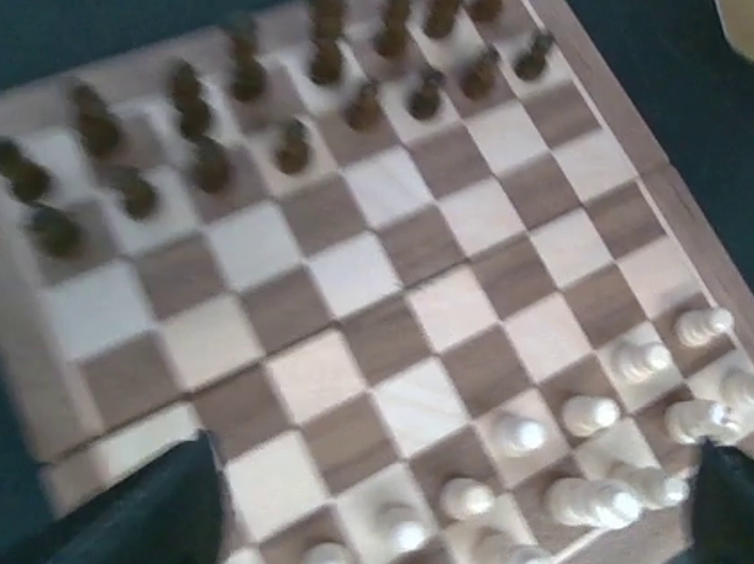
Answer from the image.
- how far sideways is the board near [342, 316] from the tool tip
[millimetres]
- The sideways correction needed to align the end effector with the board near [342, 316] is 48 mm left.
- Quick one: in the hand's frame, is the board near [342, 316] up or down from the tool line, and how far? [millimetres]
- The TCP, moving up or down in the gripper's own frame to center on the board near [342, 316], needs to go 77 mm down.
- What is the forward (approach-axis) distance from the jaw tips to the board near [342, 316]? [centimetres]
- Projected onto the approach axis, the distance from the fingertips to the board near [342, 316] comes to 16.5 cm.
